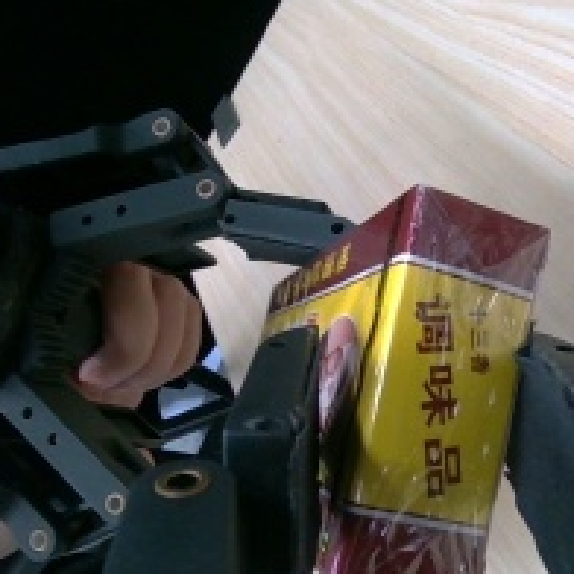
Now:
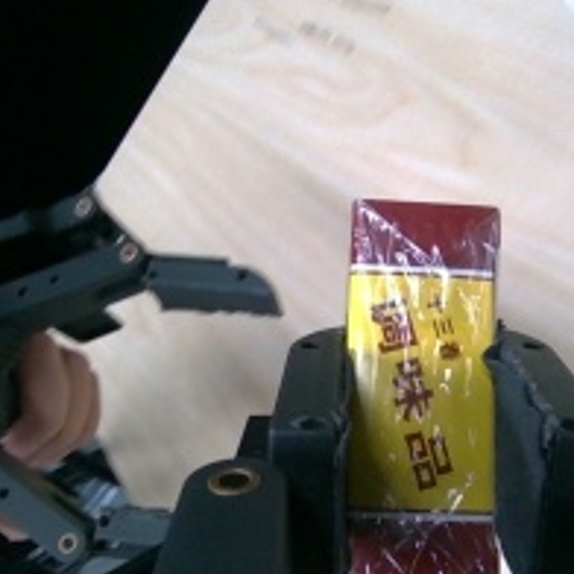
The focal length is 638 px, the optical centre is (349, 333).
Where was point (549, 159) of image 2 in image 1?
out of view
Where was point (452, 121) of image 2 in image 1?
out of view
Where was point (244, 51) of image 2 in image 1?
out of view
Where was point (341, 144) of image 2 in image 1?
[467, 8]
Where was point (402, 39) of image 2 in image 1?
out of view
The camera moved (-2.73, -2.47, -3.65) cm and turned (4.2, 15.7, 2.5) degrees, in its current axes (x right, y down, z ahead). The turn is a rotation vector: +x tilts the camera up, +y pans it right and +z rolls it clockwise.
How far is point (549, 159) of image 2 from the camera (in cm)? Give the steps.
Match in image 1: out of view, so can't triangulate
Estimated depth ≈ 24.9 cm
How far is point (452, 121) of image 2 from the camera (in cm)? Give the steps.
Match in image 1: out of view, so can't triangulate
Estimated depth ≈ 28.2 cm
